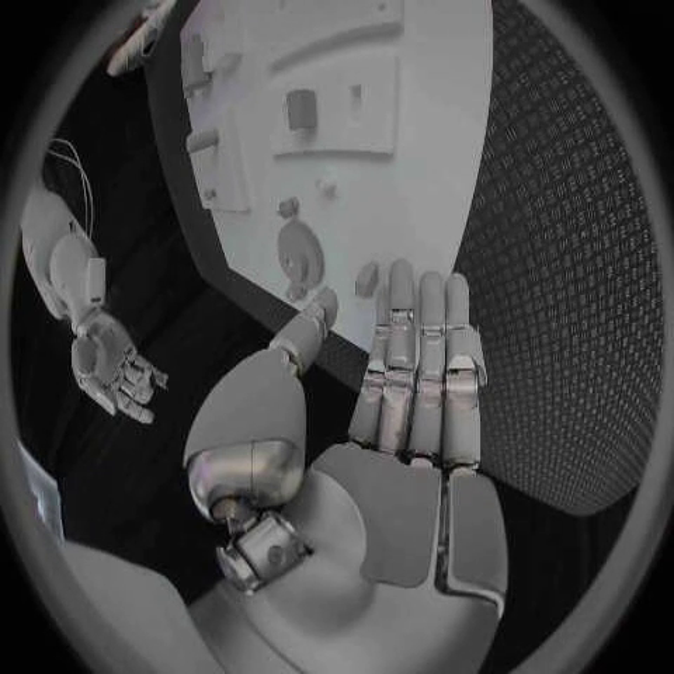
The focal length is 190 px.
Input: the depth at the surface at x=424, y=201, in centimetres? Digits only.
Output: 10.1
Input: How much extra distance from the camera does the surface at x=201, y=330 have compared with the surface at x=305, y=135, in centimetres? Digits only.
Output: 94.6
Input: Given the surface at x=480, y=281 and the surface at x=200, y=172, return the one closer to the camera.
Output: surface at x=480, y=281
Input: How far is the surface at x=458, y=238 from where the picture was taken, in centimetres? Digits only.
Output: 10.0
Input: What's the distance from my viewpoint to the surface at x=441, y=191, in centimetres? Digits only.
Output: 9.2
